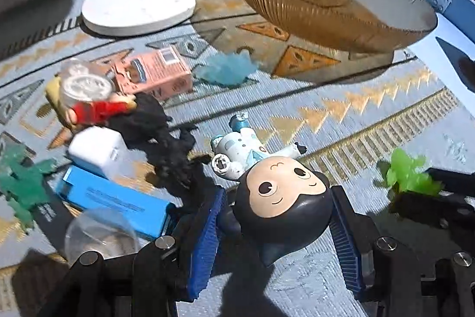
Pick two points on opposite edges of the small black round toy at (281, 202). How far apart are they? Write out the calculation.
Physical size ≈ 3.7 cm
Opposite edges: (259, 161), (305, 246)
Size in the image = √((305 − 259)² + (246 − 161)²) = 97 px
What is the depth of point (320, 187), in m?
0.097
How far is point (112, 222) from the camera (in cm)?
11.1
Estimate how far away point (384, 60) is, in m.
0.297
